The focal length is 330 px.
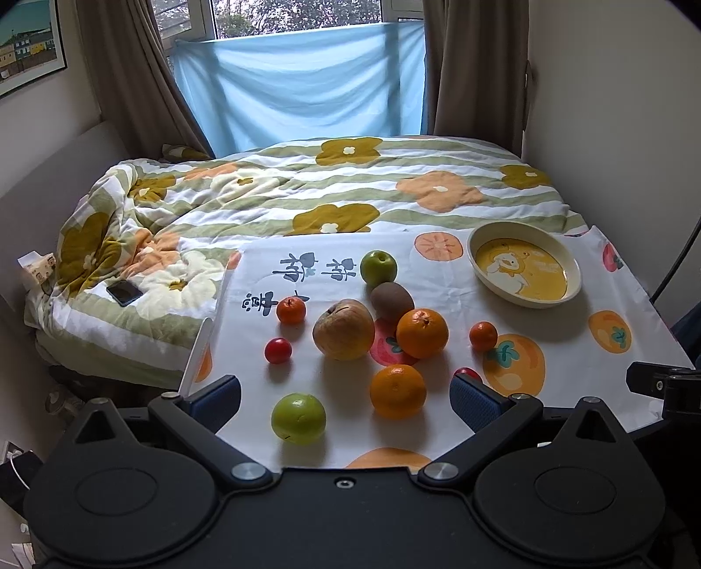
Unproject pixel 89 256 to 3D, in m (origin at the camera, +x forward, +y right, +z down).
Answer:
(0.817, -0.836, -0.156)

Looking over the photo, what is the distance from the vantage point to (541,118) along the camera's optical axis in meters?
1.141

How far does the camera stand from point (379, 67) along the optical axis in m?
1.342

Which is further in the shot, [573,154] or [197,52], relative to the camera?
[197,52]

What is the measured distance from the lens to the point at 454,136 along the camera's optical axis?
1460 mm

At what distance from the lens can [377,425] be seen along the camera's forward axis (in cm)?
33.3

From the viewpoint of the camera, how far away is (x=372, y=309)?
0.447 metres

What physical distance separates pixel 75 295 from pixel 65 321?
103mm

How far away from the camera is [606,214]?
2.894 ft

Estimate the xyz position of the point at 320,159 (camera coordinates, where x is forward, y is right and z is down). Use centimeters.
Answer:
(125.1, -10.2, -59.5)

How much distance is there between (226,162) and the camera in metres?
1.330

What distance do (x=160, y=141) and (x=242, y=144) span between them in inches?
19.62

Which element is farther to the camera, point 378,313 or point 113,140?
point 113,140

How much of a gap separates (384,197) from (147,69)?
1.410 meters

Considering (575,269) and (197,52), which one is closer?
(575,269)

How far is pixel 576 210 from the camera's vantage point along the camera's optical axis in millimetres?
1068

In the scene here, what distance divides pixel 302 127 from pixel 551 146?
126.5 cm

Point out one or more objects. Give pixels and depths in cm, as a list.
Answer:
- big pale apple (344,329): 34.7 cm
- kiwi (391,301): 41.4 cm
- flowered quilt (307,193): 108.1 cm
- phone (124,292): 79.9 cm
- fruit-print cloth (438,272): 48.8 cm
